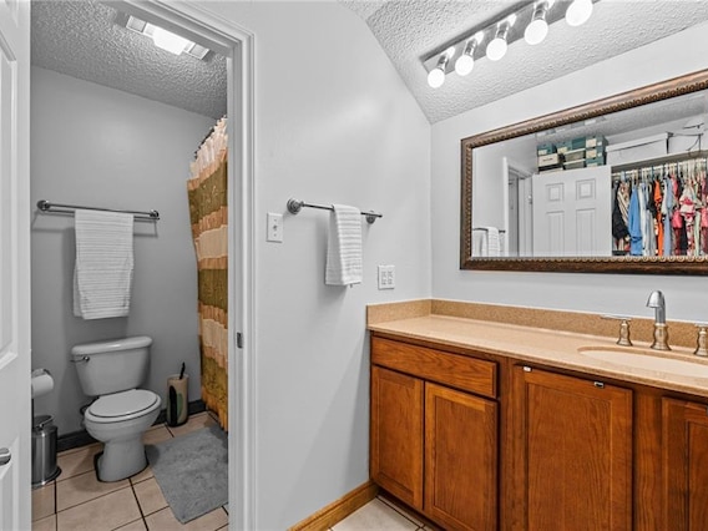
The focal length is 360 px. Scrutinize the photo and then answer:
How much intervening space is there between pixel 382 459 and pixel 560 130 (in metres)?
1.76

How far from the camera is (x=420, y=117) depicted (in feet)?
6.90

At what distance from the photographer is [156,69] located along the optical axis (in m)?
2.25

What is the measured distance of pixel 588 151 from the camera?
62.3 inches

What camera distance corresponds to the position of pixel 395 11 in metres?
1.73

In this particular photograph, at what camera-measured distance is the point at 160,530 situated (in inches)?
62.3

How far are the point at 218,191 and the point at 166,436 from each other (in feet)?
5.41

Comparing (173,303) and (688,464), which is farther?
(173,303)

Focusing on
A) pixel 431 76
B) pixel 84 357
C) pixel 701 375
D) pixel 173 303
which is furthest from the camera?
pixel 173 303

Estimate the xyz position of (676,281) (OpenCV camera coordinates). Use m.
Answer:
(1.24, 0.06, 1.39)

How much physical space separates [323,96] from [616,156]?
1270mm

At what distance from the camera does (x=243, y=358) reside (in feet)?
4.49

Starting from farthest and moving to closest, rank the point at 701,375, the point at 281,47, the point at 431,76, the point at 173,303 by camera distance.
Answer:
the point at 173,303 → the point at 431,76 → the point at 281,47 → the point at 701,375

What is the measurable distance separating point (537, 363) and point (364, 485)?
3.56 ft

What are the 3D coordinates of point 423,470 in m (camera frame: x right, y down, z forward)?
(0.30, 0.89, 1.57)

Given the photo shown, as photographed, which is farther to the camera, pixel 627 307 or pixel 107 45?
pixel 107 45

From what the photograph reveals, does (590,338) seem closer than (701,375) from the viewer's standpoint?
No

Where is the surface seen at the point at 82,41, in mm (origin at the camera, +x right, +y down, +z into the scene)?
(-1475, -1217, 1983)

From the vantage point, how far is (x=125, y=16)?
1.74 m

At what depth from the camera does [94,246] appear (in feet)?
7.47

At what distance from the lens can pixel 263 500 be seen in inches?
55.6

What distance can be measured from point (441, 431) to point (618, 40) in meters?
1.75

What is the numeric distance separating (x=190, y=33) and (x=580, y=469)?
194 centimetres
